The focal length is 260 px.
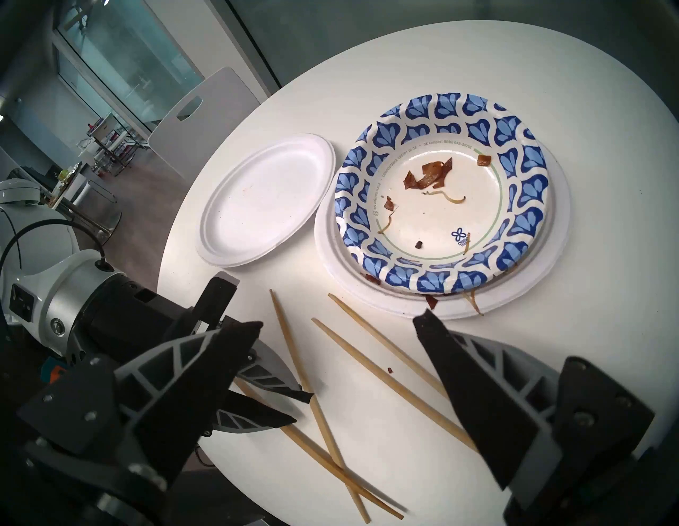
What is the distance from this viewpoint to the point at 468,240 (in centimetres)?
22.6

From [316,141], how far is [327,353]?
1.019 feet

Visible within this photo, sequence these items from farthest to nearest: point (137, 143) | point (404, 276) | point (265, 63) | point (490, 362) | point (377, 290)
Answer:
point (137, 143)
point (265, 63)
point (377, 290)
point (404, 276)
point (490, 362)

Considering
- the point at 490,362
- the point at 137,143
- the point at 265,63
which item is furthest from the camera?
the point at 137,143

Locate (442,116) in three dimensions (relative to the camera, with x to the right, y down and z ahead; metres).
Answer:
(0.099, -0.131, 0.227)

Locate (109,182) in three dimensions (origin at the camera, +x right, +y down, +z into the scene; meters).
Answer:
(-4.062, -1.343, 4.007)

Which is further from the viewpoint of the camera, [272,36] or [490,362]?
[272,36]

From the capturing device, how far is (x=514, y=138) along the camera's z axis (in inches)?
7.28

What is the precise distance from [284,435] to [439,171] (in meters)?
0.29

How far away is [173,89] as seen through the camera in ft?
8.68

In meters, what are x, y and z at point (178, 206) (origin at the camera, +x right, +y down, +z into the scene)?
(-1.445, -0.470, 2.254)

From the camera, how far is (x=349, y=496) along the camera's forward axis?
0.567 ft

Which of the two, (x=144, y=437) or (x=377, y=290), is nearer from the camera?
(x=144, y=437)

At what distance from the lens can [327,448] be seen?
198 millimetres

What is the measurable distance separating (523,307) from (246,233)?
1.140 ft

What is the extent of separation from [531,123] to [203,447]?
528mm

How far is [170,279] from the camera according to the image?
0.40 metres

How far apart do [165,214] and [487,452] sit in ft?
9.19

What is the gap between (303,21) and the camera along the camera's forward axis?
2.653 ft

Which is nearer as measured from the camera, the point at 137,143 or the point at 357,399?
the point at 357,399

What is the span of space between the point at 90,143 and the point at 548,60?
6.30 metres

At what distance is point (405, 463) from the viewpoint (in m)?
0.17

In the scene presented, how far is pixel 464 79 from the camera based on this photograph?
1.194 ft
